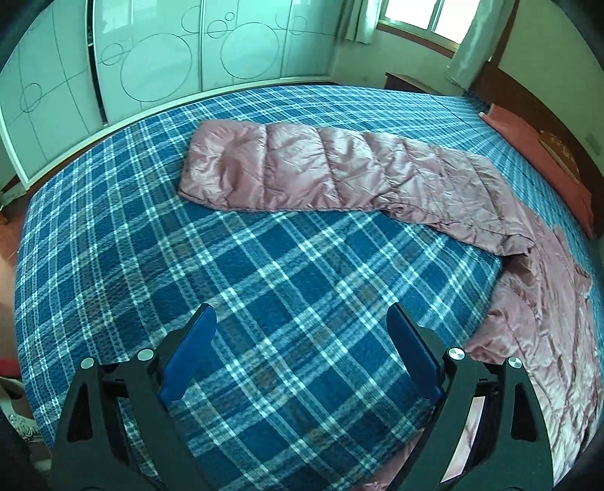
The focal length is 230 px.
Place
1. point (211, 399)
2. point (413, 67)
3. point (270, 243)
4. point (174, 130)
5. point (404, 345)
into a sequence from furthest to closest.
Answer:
point (413, 67)
point (174, 130)
point (270, 243)
point (211, 399)
point (404, 345)

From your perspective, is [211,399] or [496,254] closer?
[211,399]

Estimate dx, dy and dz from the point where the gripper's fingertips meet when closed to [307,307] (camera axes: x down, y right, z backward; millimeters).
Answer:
(28, 5, -108)

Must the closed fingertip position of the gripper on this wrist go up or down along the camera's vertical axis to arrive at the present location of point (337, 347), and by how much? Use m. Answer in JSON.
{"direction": "down", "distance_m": 0.067}

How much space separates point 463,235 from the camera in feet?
1.013

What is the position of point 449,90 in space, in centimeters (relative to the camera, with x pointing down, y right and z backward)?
(-132.6, 123.8, -132.7)

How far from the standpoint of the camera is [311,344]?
0.218 m

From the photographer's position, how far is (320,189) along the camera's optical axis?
30.5 cm

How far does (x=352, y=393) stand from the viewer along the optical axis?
194 mm

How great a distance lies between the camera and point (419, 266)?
0.923 feet

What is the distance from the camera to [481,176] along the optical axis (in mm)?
379

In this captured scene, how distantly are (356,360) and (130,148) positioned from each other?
1.763 ft

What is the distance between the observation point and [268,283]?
24.7 centimetres

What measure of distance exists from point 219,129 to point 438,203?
0.380m

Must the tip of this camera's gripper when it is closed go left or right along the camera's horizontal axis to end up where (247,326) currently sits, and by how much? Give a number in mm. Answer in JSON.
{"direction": "left", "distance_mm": 55}

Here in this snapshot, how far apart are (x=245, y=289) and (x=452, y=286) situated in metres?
0.267

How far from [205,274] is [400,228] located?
266mm

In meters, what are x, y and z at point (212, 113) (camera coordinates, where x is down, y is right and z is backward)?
(-0.303, -0.203, -0.433)

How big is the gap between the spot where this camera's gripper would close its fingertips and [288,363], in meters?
0.109

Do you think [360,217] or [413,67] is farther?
[413,67]

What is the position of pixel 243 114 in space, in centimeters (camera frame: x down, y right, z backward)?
(-28.7, -12.8, -43.1)

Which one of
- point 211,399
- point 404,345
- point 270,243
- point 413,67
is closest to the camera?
point 404,345

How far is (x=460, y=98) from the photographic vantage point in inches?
44.30

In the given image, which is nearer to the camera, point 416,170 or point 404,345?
point 404,345

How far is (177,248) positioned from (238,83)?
7.225 feet

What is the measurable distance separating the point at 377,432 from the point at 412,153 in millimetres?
456

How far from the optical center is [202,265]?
0.246m
